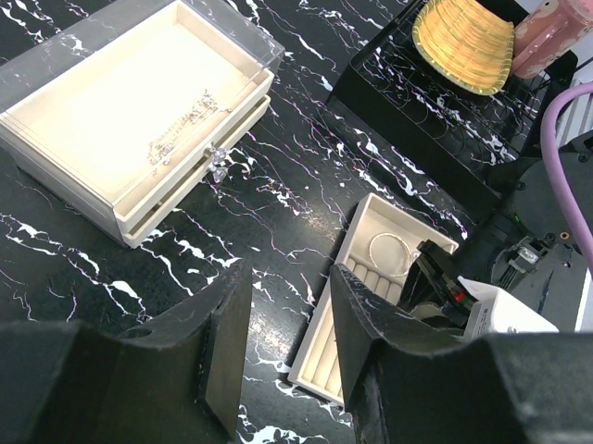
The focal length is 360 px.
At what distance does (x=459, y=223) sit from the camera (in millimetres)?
499

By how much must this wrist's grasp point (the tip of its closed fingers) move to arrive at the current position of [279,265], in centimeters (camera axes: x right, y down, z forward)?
(-1.8, 2.5, 24.5)

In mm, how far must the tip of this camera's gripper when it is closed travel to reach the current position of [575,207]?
184

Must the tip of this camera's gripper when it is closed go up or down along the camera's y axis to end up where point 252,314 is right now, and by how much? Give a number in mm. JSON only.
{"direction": "down", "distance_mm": 71}

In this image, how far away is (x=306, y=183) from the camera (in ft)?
1.448

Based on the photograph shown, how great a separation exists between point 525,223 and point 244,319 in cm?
22.2

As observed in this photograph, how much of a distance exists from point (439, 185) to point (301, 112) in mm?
209

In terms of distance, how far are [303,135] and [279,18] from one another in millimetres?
199

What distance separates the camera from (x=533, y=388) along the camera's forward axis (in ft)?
0.103

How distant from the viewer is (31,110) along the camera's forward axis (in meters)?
0.308

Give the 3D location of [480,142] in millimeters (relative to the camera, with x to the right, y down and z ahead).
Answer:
(291, -132, 572)

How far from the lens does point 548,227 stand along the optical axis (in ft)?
0.792

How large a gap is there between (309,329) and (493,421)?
0.348m

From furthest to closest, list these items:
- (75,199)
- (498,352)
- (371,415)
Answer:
1. (75,199)
2. (371,415)
3. (498,352)

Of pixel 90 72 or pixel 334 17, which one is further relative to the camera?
pixel 334 17

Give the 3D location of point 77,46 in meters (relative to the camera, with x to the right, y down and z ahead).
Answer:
(-0.193, -0.157, 0.313)

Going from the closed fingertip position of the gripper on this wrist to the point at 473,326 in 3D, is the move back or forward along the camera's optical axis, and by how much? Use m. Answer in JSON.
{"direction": "forward", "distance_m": 0.101}

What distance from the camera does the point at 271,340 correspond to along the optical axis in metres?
0.365

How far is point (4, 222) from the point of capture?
1.063 feet

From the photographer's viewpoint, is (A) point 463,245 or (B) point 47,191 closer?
(A) point 463,245

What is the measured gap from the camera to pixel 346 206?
0.449 meters

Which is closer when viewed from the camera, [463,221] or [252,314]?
[252,314]

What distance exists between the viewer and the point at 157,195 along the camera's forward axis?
324 mm

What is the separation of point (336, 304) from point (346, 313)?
0.019 metres

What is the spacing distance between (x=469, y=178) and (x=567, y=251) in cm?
24.5

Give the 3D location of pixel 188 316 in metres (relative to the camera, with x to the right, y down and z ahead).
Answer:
(-0.026, 0.022, 0.087)

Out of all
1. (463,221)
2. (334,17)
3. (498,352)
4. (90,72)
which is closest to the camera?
(498,352)
